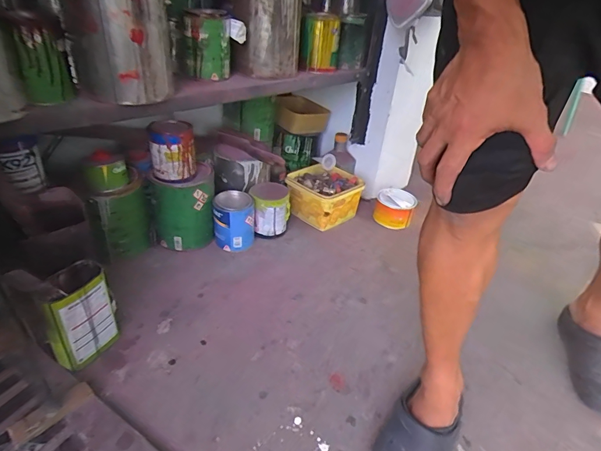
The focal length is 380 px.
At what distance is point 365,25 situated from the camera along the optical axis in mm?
1063

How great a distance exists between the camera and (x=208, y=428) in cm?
65.9

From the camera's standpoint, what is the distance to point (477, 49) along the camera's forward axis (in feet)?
1.203

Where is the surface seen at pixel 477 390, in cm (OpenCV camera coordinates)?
(33.3, 31.0, 72.5)

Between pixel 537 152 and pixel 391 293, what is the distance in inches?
24.22

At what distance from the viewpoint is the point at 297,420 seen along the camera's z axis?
67.7cm

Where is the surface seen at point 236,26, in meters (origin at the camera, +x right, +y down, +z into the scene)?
(-0.147, -0.453, 0.877)

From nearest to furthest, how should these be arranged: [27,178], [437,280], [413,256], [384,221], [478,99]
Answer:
[478,99] → [437,280] → [27,178] → [413,256] → [384,221]

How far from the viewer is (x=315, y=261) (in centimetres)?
103.9

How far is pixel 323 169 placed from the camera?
1264 millimetres

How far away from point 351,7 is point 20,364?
1.173 meters

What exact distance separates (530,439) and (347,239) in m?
0.634

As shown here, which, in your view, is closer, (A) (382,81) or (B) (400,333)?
(B) (400,333)

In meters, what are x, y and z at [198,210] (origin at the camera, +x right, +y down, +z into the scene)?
(-0.264, -0.040, 0.993)

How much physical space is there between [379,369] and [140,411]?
1.486 ft

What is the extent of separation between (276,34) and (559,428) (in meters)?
0.995

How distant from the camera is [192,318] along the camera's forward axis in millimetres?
864

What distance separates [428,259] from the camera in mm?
512

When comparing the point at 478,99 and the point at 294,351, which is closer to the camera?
the point at 478,99

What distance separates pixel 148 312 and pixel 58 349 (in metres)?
0.193

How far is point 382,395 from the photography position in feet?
2.377

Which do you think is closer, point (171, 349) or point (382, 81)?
point (171, 349)

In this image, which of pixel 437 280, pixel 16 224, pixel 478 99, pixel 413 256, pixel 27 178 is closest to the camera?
pixel 478 99
